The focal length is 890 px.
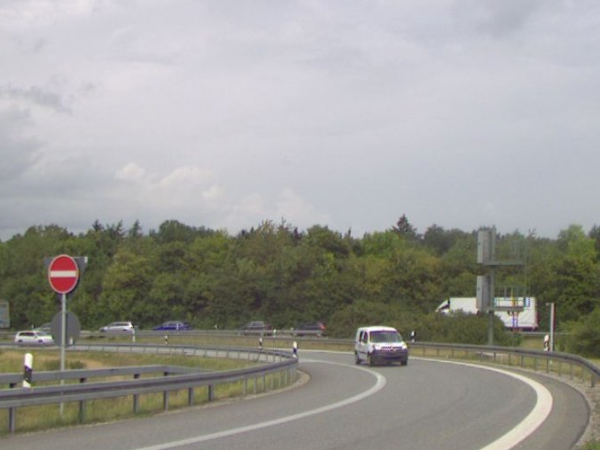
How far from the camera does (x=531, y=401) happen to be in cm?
1815

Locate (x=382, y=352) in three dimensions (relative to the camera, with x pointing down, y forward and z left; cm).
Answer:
(556, 4030, -366)

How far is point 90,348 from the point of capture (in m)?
71.3

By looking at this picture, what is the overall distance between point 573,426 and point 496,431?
4.52ft

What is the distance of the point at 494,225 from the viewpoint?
47326 mm

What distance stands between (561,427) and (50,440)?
7.45 m

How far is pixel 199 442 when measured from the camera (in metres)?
12.0

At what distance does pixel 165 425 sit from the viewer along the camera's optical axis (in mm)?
14574

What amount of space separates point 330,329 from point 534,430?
6163cm

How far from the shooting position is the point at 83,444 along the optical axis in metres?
11.8

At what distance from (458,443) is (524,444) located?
0.81 m

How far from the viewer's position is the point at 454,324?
67.8m

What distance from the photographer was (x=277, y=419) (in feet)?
50.8

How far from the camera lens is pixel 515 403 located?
58.4ft

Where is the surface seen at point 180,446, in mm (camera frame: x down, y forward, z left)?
(2826, 11514, 1577)

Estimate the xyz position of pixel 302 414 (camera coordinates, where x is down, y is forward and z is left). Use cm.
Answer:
(337, 1625, -3)
